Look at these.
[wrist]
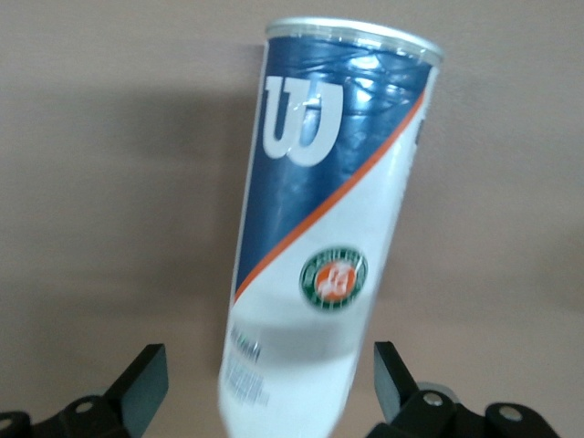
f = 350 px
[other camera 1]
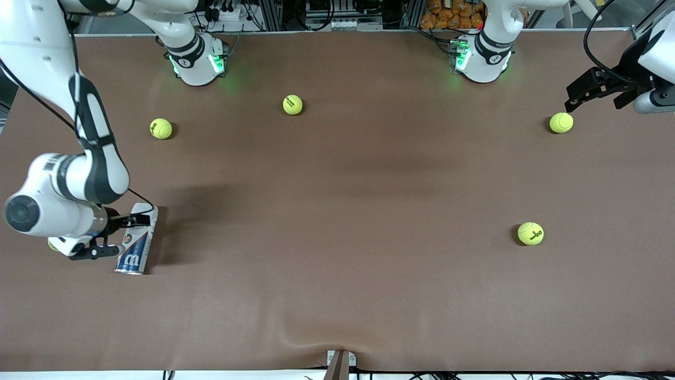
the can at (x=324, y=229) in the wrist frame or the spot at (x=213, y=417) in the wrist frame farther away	The spot at (x=213, y=417) in the wrist frame
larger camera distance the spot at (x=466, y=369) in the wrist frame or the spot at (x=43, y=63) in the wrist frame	The spot at (x=466, y=369) in the wrist frame
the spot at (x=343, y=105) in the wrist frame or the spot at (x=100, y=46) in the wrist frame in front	The spot at (x=343, y=105) in the wrist frame
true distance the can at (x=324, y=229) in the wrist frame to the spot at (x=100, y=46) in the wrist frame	15.8cm
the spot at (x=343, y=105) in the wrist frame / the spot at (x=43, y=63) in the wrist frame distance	17.3cm
